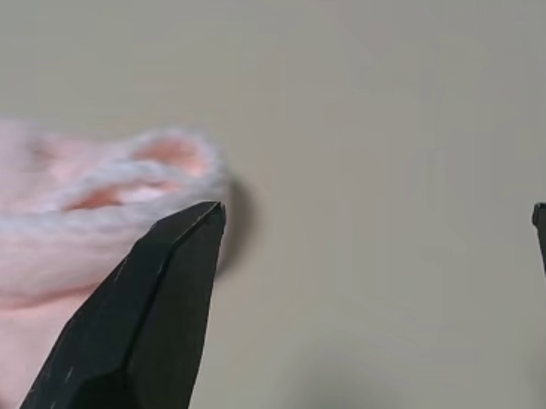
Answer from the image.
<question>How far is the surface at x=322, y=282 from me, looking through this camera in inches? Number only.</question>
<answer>8.0</answer>
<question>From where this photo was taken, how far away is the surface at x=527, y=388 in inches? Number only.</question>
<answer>6.8</answer>
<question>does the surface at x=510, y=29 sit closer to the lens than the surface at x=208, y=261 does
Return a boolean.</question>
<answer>False</answer>
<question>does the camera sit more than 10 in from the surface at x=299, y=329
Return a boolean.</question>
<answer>False</answer>
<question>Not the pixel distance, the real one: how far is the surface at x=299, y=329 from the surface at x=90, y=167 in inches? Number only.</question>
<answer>4.0</answer>
